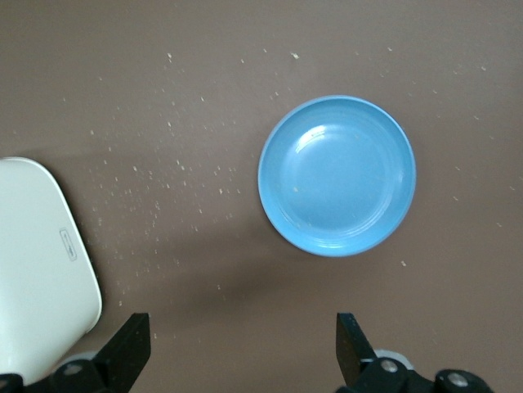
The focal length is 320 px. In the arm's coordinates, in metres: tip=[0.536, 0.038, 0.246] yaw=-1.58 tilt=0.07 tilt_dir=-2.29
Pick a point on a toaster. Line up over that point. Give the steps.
Toaster: pixel (42, 263)
Going straight down, the gripper lands at: (245, 221)
Offset right in the picture ≈ -0.201 m
Offset up in the picture ≈ -0.016 m
Picture right, in the arm's axes = (cos(yaw), sin(yaw)) = (cos(-1.58), sin(-1.58)) = (-0.009, -1.000)
Picture up, in the arm's axes = (-sin(yaw), cos(yaw)) = (1.000, -0.009)
Move = offset right × picture right + offset up × picture up = -0.201 × (-0.009, -1.000) + (-0.016) × (1.000, -0.009) = (-0.014, 0.201) m
Goal = tip + move = (0.536, 0.038) + (-0.014, 0.201) = (0.522, 0.239) m
Length of the move = √((-0.014)² + 0.201²) = 0.201 m
Lined up before the move (within 0.02 m)? 0.201 ≥ 0.02, so no
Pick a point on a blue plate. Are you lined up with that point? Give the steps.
Blue plate: pixel (337, 175)
Going straight down, the gripper lands at: (245, 221)
Offset right in the picture ≈ 0.119 m
Offset up in the picture ≈ 0.058 m
Picture right, in the arm's axes = (cos(yaw), sin(yaw)) = (cos(-1.58), sin(-1.58)) = (-0.009, -1.000)
Picture up, in the arm's axes = (-sin(yaw), cos(yaw)) = (1.000, -0.009)
Move = offset right × picture right + offset up × picture up = 0.119 × (-0.009, -1.000) + 0.058 × (1.000, -0.009) = (0.057, -0.120) m
Goal = tip + move = (0.536, 0.038) + (0.057, -0.120) = (0.593, -0.082) m
Length of the move = √(0.057² + (-0.120)²) = 0.133 m
Lined up (within 0.02 m)? 0.133 ≥ 0.02, so no
